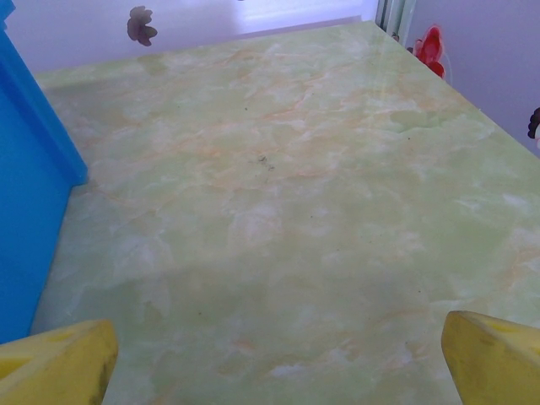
**Along the gripper's forward direction, how far do the fingertips have left to the blue tray @ <42, 164>? Use a full sentence.**
Looking down the gripper's axis, the fingertips are behind the blue tray @ <42, 164> by 4.6 inches.

**Is moving up or moving down in the wrist cam view what aims the gripper at the blue tray @ <42, 164>? Use a full sentence.**
For pointing at the blue tray @ <42, 164>, the required shift in the wrist image is up.

**Compared with the jaws, is the blue tray @ <42, 164> on the left or the right? Use a full sentence.**
Relative to the gripper, the blue tray @ <42, 164> is on the left.

